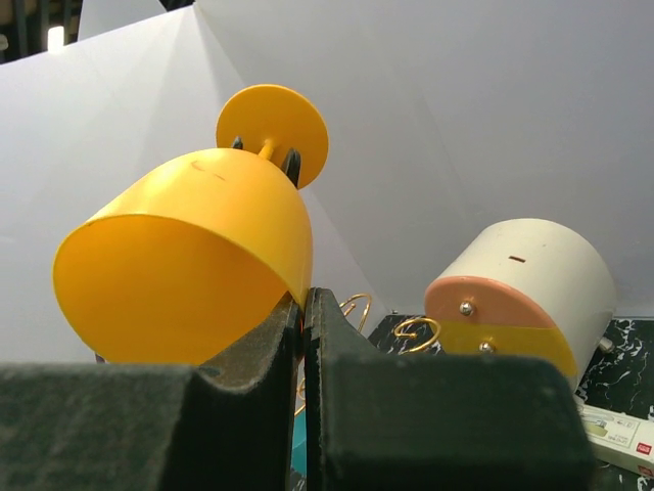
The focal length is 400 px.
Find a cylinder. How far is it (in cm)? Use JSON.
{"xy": [529, 288], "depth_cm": 51.4}
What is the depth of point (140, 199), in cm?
12.8
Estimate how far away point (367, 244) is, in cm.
107.7
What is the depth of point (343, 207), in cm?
105.2
